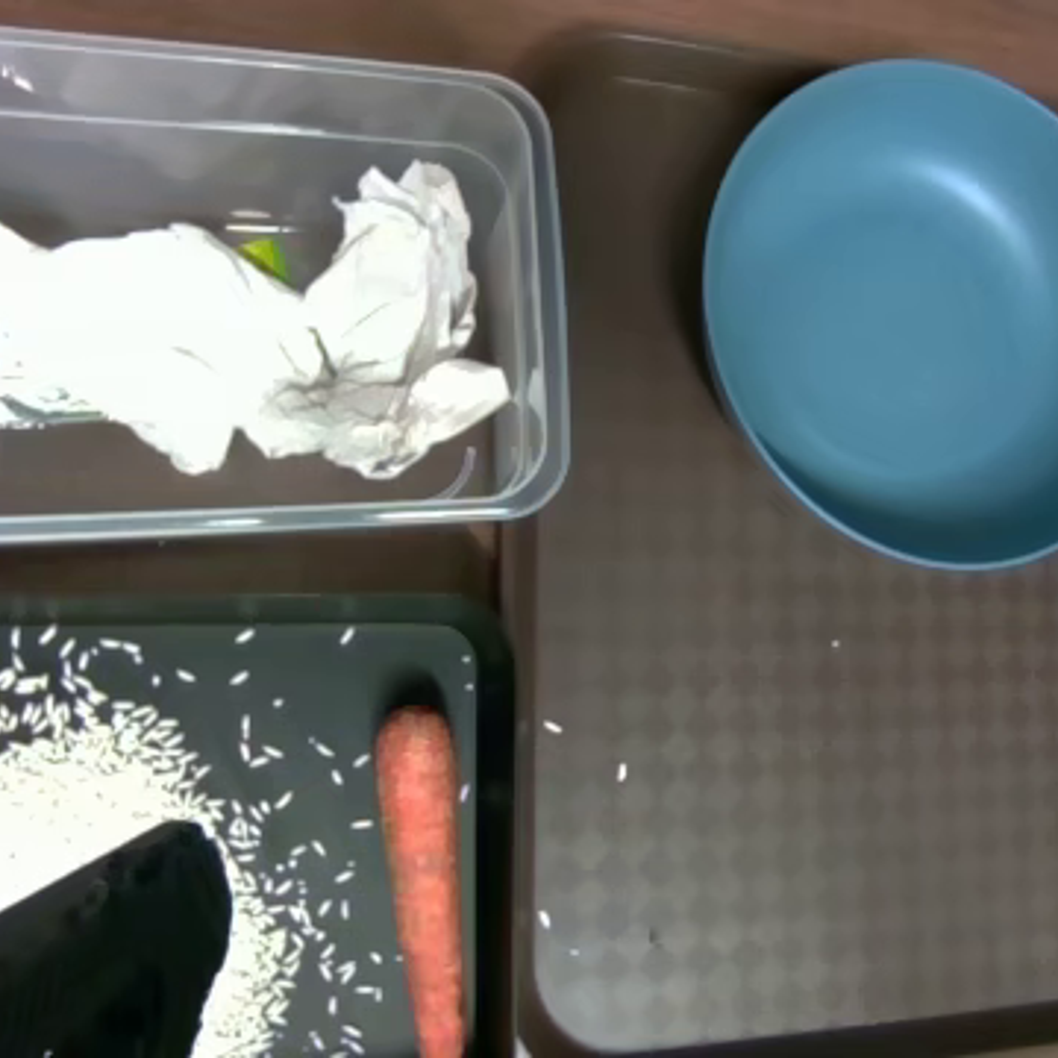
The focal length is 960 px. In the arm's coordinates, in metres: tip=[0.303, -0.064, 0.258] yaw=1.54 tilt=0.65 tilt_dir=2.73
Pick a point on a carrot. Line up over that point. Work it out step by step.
Carrot: pixel (418, 774)
Going straight down, the gripper lands at: (447, 719)
Error right in the picture ≈ -0.010 m
Error up in the picture ≈ -0.017 m
Picture right, in the arm's axes = (cos(yaw), sin(yaw)) = (cos(1.54), sin(1.54)) = (0.031, 1.000)
Picture up, in the arm's axes = (-sin(yaw), cos(yaw)) = (-1.000, 0.031)
Move = error right × picture right + error up × picture up = -0.010 × (0.031, 1.000) + (-0.017) × (-1.000, 0.031) = (0.017, -0.011) m
Goal = tip + move = (0.303, -0.064) + (0.017, -0.011) = (0.320, -0.075) m
Distance to move = √(0.017² + (-0.011)²) = 0.02025 m
Lined up to begin with (within 0.02 m)? 0.02025 ≥ 0.02, so no
